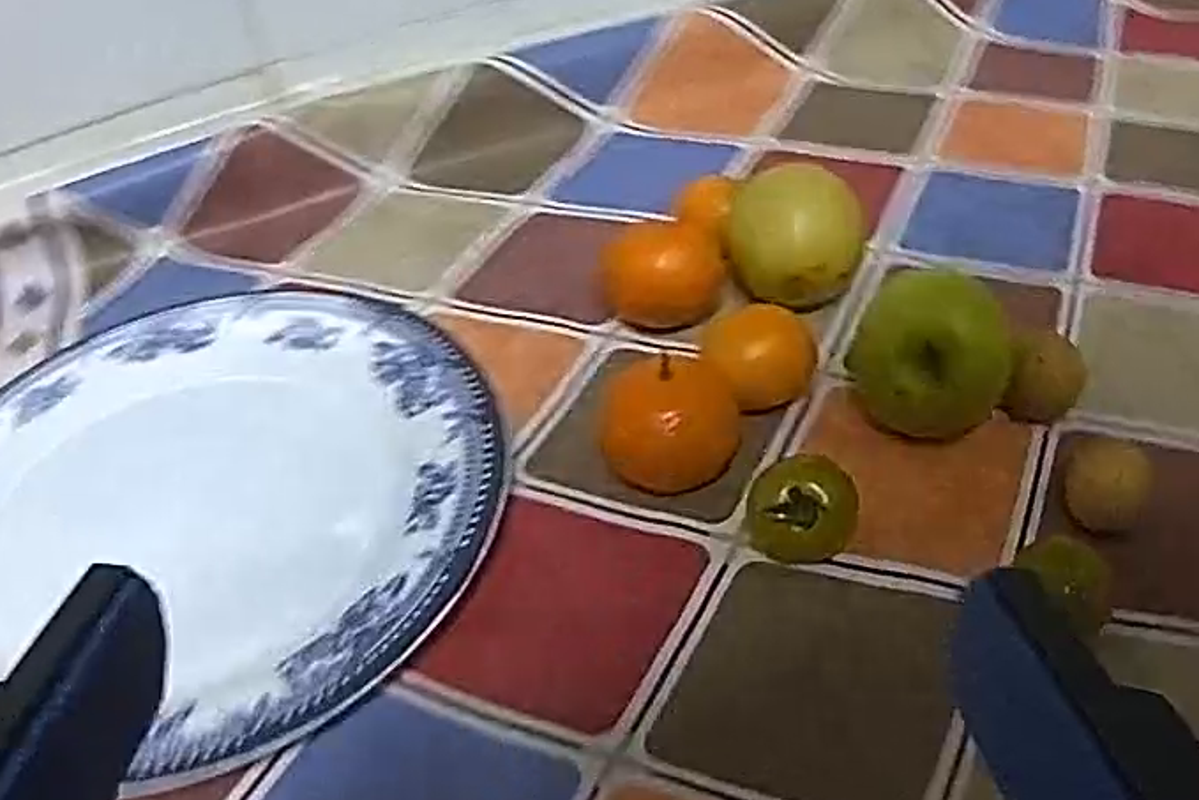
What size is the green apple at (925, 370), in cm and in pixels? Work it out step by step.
Physical size ~ 4.9 cm
Endpoints: (895, 431), (970, 280)
Apparent size = sqrt((970 - 895)**2 + (431 - 280)**2) = 169 px
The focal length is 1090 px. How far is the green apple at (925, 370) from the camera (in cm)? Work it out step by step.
Depth = focal length * physical size / apparent size = 1090 * 4.9 / 169 = 31.6 cm
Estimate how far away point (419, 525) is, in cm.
30.1
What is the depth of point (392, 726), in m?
0.26
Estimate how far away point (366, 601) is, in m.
0.28
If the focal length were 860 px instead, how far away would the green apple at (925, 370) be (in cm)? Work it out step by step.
Depth = focal length * physical size / apparent size = 860 * 4.9 / 169 = 24.9 cm
